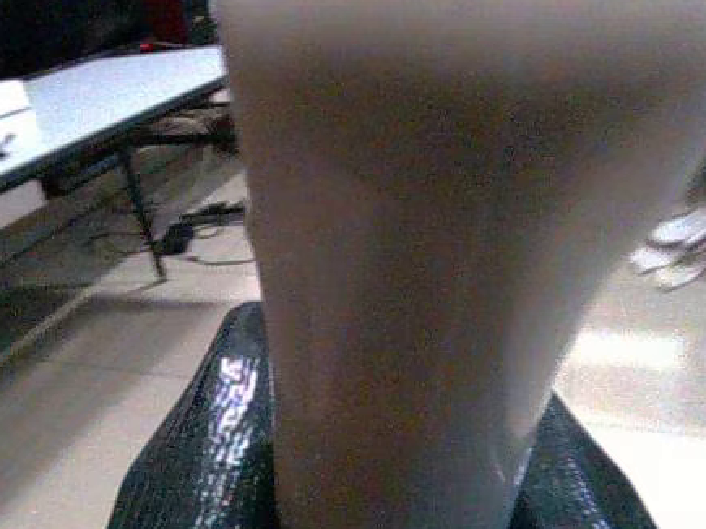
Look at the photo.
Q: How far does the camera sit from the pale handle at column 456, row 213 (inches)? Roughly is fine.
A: 2 inches.
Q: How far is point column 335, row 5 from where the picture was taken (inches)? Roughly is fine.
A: 2 inches.
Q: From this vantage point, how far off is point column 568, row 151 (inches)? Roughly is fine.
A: 2 inches.
